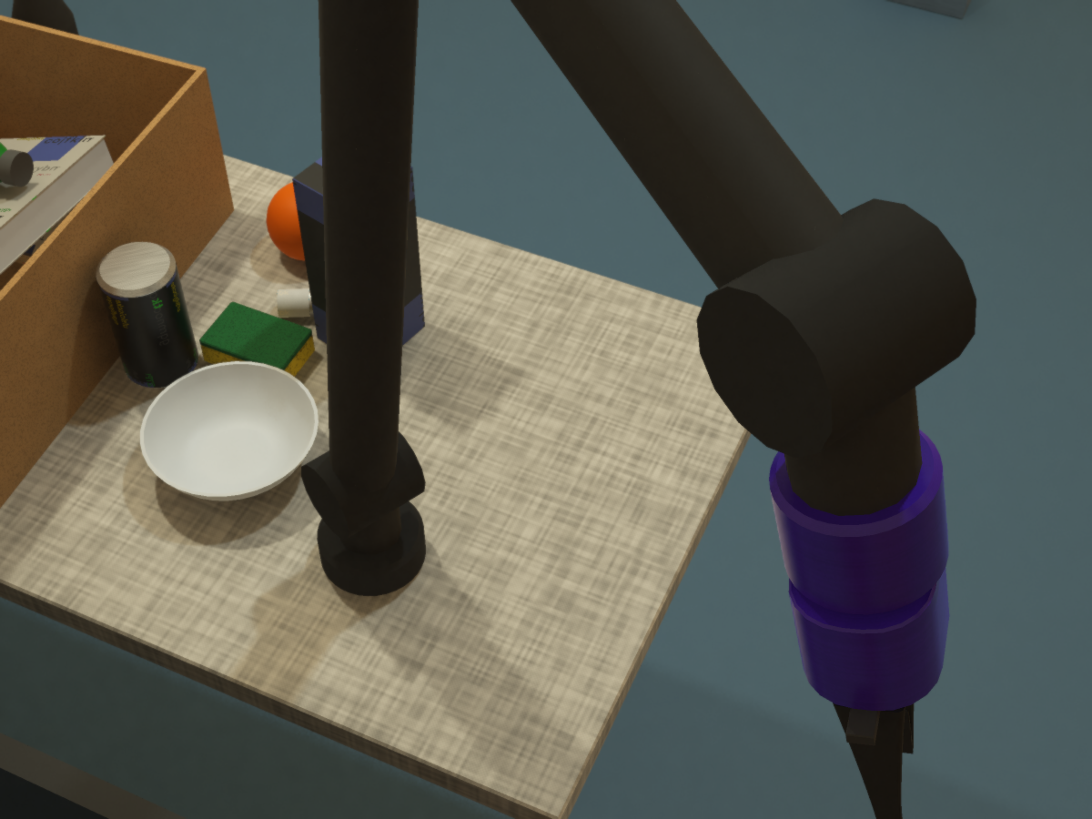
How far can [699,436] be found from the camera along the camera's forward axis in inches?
51.16

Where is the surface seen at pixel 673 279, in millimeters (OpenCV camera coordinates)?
(209, -212, 2462)

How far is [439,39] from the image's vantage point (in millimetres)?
2888

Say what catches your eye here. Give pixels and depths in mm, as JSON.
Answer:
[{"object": "sponge", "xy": [257, 339], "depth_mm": 1332}]

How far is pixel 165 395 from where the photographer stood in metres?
1.272

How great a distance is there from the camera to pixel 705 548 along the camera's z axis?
211.2 cm

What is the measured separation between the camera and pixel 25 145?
1.386 m

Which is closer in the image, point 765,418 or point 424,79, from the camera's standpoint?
point 765,418

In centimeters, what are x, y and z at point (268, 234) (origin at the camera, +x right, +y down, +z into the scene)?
(-27.0, -17.0, 146.3)

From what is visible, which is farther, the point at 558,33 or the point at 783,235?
the point at 558,33

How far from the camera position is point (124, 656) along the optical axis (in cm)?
199.1

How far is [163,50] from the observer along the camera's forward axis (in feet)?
9.381

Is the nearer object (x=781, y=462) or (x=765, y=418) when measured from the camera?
(x=765, y=418)

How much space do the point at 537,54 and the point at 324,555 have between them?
186.6 centimetres

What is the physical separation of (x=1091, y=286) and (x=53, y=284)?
1.792m

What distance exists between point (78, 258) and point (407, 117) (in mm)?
545

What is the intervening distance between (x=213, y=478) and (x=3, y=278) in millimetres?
334

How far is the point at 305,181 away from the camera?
1.225m
